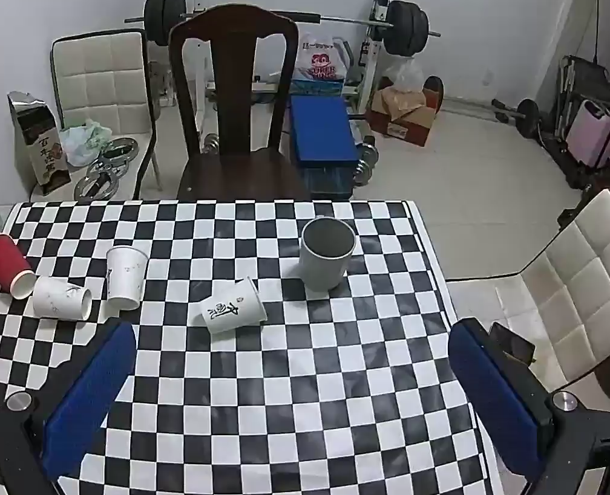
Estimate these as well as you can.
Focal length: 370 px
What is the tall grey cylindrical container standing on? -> The black and white checkered tablecloth.
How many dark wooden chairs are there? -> One.
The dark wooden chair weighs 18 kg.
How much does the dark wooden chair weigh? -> The dark wooden chair weighs 18 kg.
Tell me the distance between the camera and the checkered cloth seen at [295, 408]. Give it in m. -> The depth of the checkered cloth seen at [295, 408] is 0.518m.
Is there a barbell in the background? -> Yes, there is.
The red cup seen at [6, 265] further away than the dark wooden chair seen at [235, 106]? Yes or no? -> no
